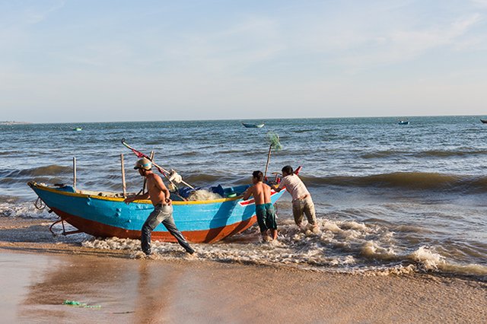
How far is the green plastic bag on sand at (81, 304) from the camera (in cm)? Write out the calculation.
Endpoints: (63, 301), (101, 307)
True size: about 38.5 cm
Size in the image = sqrt((101 - 63)^2 + (307 - 301)^2) = 38 px
Focal length: about 470 px
Depth = focal length * true size / size in the image = 470 * 38.5 / 38 = 476.2 cm
